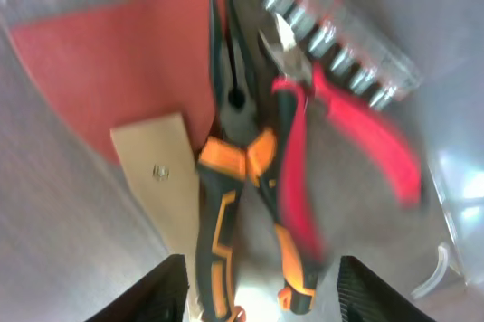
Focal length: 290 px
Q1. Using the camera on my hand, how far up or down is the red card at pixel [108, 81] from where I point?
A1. A correction of 4.8 cm up.

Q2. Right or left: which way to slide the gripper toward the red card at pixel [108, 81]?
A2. left

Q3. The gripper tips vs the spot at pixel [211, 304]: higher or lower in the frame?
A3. In the frame, the gripper tips appear higher than the spot at pixel [211, 304].

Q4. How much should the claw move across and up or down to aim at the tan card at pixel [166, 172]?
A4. 4.4 cm to the left and 0.9 cm up should do it.

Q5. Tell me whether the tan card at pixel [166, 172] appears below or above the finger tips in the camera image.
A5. In the camera image, the tan card at pixel [166, 172] is above the finger tips.

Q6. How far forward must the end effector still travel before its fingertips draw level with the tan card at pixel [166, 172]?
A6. 5.3 cm from the fingertips.

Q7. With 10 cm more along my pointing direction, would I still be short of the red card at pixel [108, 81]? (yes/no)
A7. No

